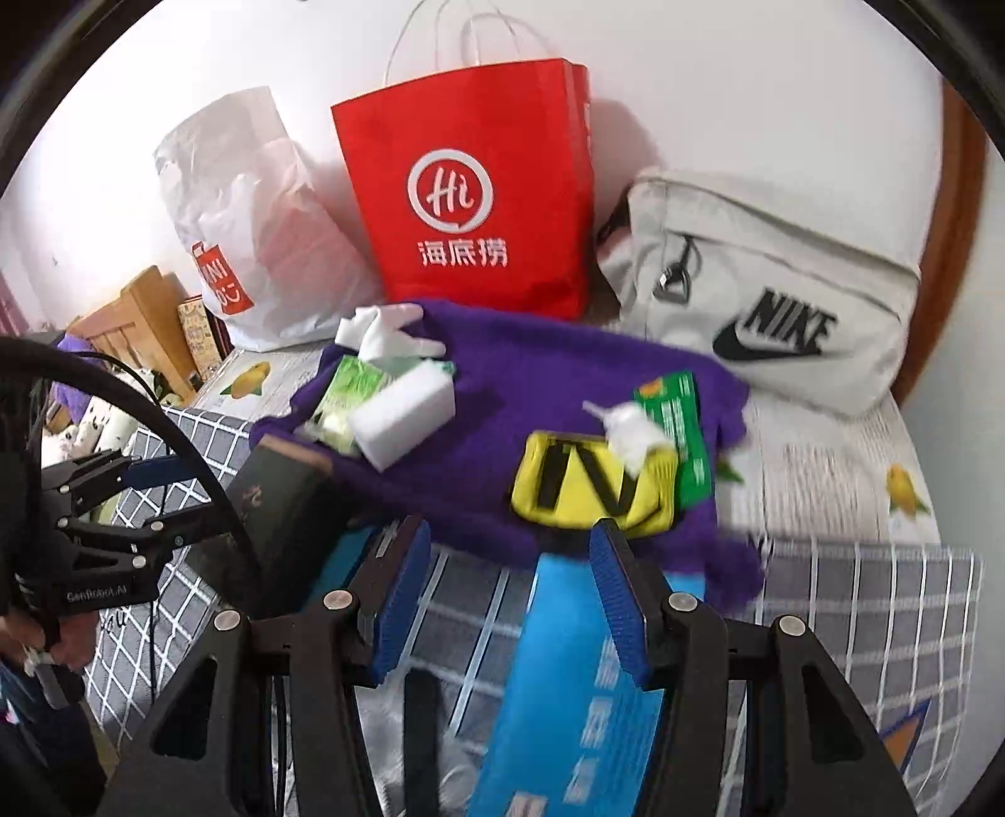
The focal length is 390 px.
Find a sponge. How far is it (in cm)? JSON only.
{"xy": [413, 406], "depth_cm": 27.0}
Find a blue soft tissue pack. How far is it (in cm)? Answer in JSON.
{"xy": [573, 733], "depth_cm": 12.4}
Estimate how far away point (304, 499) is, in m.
0.220
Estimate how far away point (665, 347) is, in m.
0.315
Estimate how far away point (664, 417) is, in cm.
28.2
